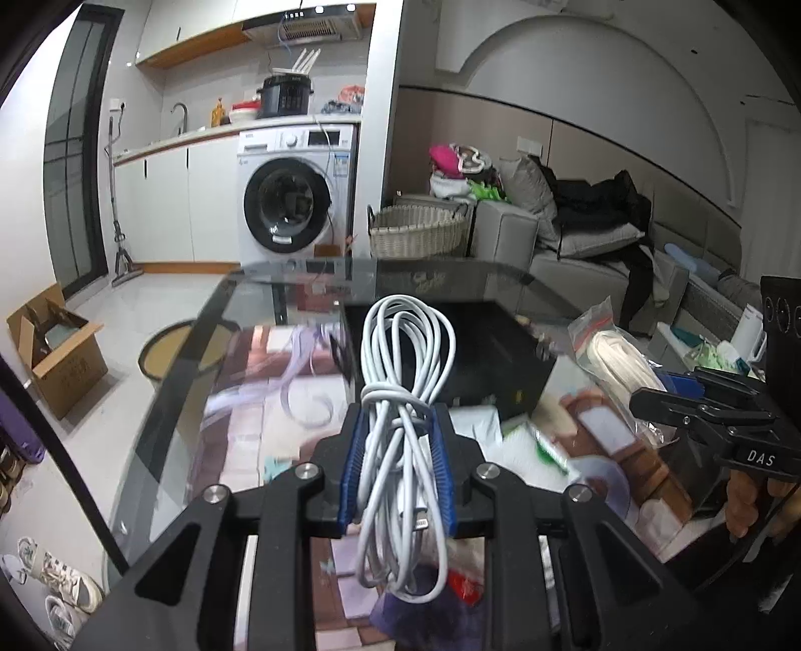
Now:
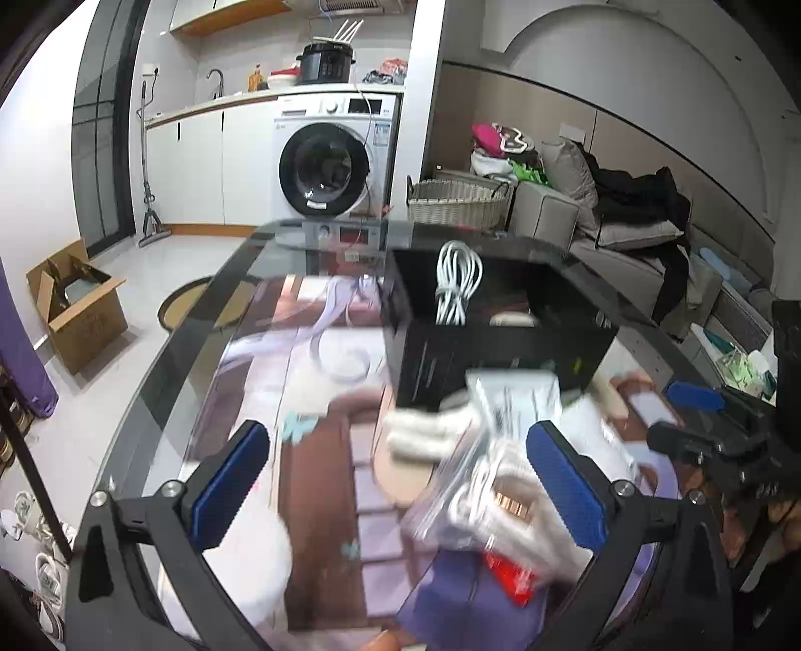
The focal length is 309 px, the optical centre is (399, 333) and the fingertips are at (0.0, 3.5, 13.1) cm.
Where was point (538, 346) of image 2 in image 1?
[477, 384]
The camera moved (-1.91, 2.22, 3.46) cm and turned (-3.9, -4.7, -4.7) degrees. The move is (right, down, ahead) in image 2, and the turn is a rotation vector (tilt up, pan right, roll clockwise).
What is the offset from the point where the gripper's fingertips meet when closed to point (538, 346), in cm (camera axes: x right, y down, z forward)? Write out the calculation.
In image 1: (477, 384)
Lens distortion: too large to triangulate
Estimated depth ≈ 19.8 cm
Right of the camera ≈ 9.7 cm
Down from the camera ≈ 0.9 cm
Offset = (right, down, depth) − fingertips = (9.7, 0.9, 19.8) − (0.0, 3.5, 13.1) = (9.7, -2.6, 6.7) cm
Between the fingers? no
